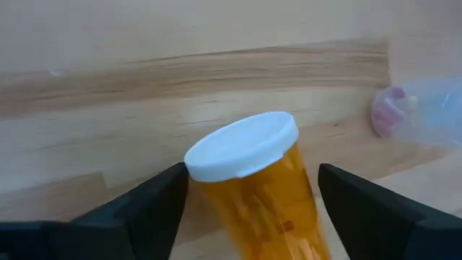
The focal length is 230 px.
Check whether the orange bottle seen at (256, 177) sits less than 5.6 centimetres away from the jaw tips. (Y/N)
Y
